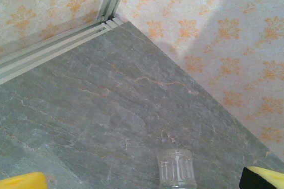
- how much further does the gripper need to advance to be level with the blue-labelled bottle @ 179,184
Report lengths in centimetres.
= 16.0
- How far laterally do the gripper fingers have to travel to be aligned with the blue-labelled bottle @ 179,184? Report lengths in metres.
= right: 0.059
